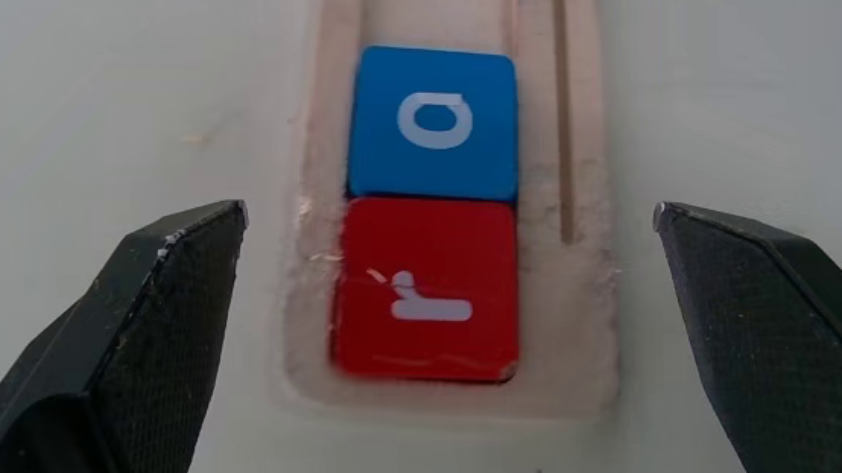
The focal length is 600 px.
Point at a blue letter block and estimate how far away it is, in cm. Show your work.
Location: (435, 111)
Opposite edges: (353, 120), (515, 125)
Size in pixels = sqrt((515 - 353)^2 + (125 - 120)^2) = 162 px
Physical size ≈ 3.2 cm
Depth = focal length * physical size / size in pixels = 600 * 3.2 / 162 = 11.9 cm
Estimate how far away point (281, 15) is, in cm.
13.3
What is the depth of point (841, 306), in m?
0.06
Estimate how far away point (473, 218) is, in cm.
11.0
